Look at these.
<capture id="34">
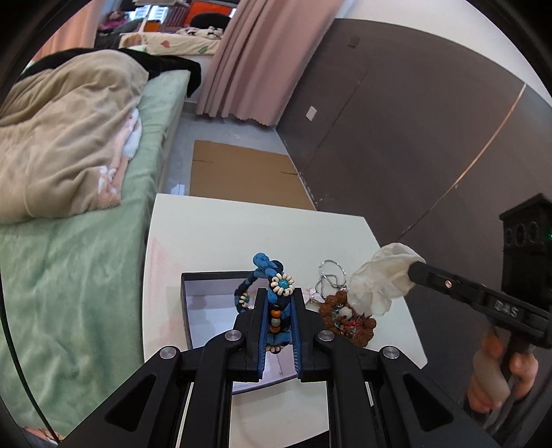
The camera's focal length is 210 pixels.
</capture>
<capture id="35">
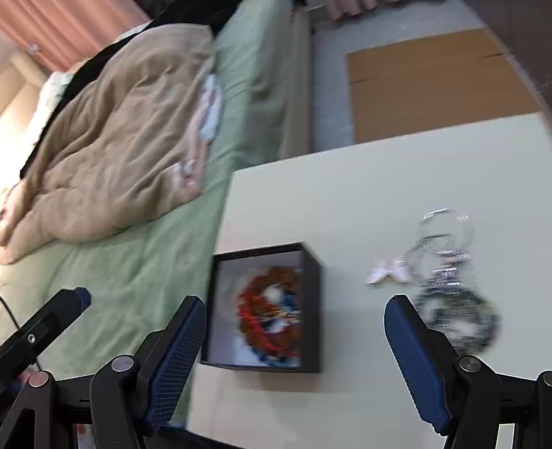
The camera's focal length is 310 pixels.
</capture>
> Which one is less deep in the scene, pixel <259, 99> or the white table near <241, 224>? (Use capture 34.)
white table near <241, 224>
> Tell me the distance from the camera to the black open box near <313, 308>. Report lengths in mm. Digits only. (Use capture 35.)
275
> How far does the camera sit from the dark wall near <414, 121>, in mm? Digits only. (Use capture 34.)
610
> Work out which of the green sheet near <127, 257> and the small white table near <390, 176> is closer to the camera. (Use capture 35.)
small white table
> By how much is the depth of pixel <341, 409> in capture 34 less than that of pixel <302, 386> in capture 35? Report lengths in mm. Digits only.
226
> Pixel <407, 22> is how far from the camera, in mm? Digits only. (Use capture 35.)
1178
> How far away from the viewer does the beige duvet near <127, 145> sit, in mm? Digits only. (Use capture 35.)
565
